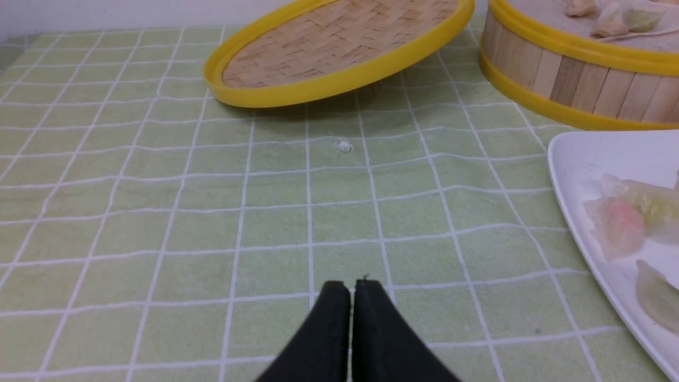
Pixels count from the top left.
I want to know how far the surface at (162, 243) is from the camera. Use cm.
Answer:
The surface at (162, 243) sits about 31.9 cm away.
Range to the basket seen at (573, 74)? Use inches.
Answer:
About 15.2 in.
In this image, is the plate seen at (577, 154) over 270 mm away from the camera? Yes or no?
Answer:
Yes
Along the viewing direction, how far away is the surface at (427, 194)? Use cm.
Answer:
I'd estimate 34.9 cm.
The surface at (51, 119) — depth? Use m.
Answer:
About 0.437 m from the camera.
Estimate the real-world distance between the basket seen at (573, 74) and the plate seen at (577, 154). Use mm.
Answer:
They're about 77 mm apart.
